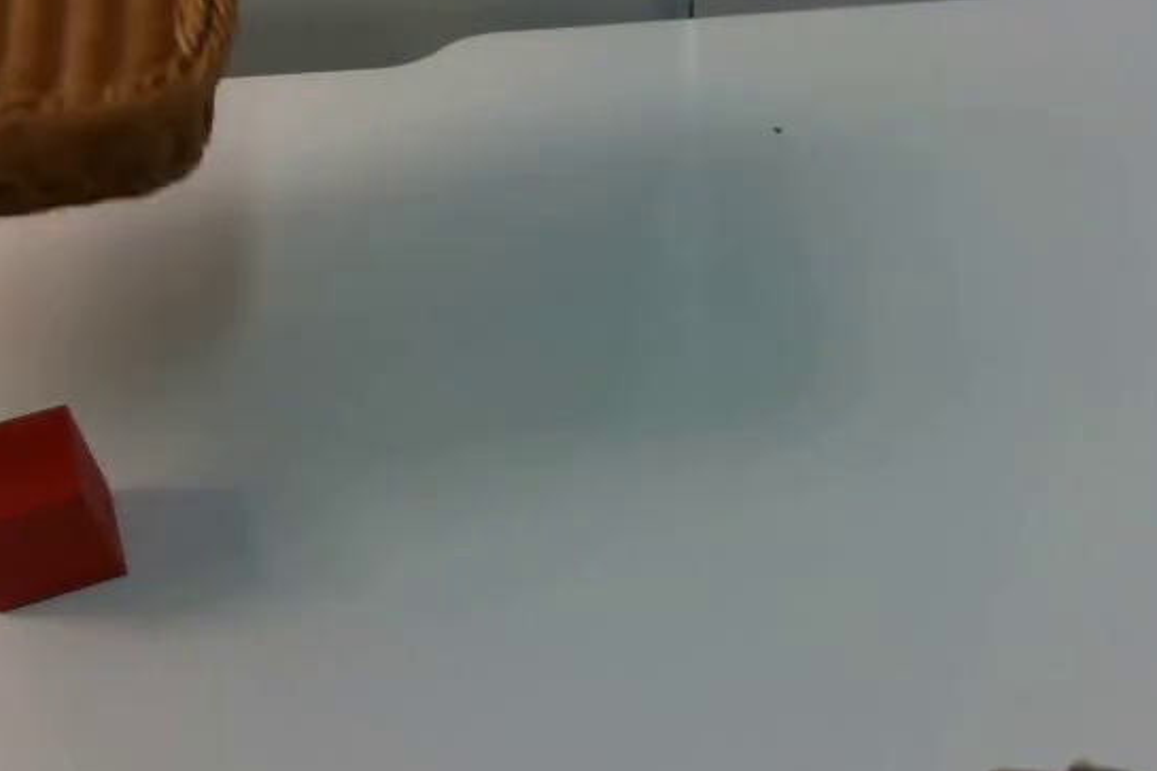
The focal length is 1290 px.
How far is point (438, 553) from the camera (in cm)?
49.9
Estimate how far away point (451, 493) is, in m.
0.518
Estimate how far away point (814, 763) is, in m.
0.432
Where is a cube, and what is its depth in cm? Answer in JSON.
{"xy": [26, 504], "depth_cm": 45.8}
